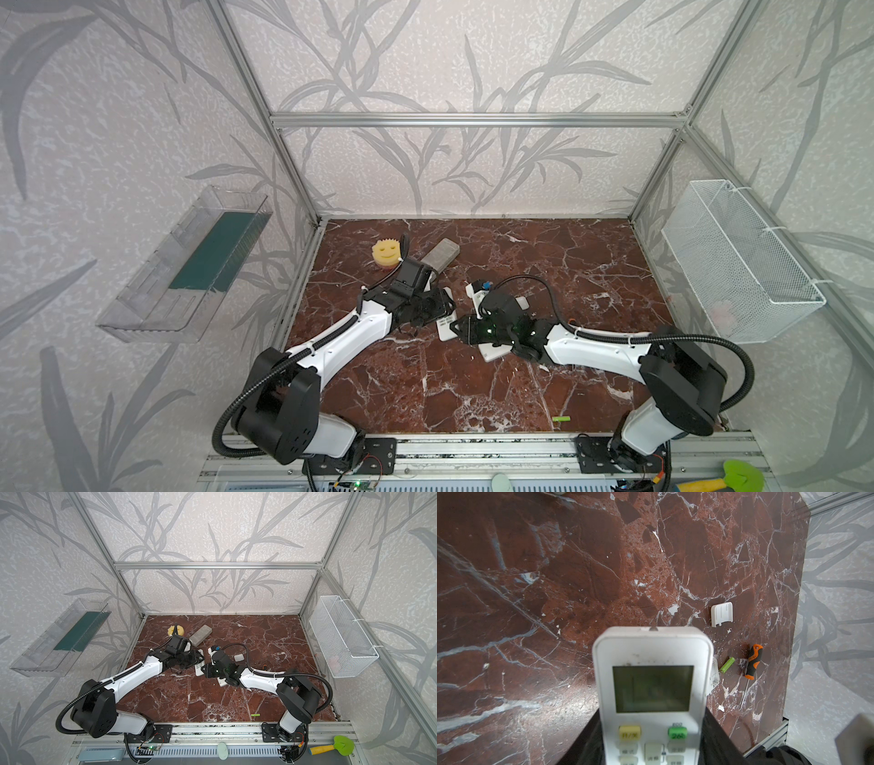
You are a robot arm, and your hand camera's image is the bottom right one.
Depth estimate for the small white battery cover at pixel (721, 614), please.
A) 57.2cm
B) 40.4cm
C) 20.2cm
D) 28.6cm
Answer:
D
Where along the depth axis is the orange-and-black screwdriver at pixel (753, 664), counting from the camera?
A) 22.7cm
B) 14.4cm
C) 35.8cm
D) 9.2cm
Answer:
C
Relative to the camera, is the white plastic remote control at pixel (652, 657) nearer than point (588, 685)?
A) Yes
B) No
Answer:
A
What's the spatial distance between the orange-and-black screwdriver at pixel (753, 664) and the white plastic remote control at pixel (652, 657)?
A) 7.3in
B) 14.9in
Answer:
B
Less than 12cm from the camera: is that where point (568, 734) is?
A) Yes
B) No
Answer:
B
